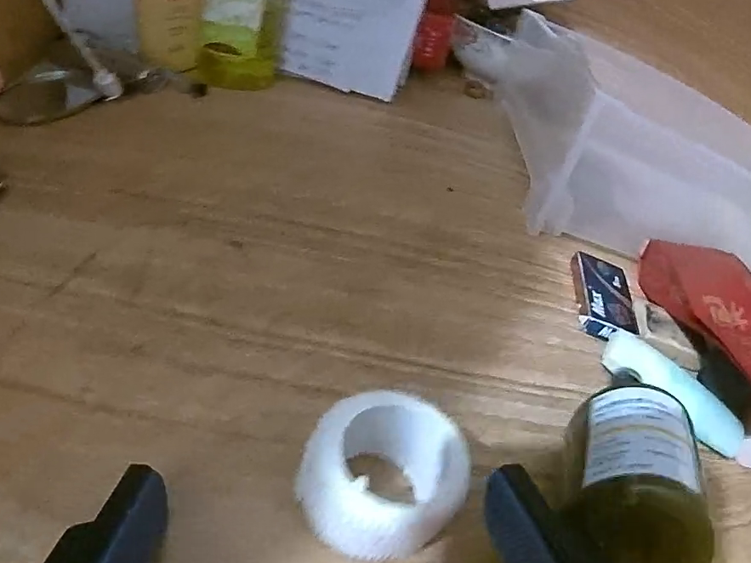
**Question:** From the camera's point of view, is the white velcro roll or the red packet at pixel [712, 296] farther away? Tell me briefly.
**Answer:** the red packet

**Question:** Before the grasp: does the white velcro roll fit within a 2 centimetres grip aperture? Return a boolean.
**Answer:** false

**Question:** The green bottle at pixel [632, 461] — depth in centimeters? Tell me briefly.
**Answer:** 10.1 centimetres or so.

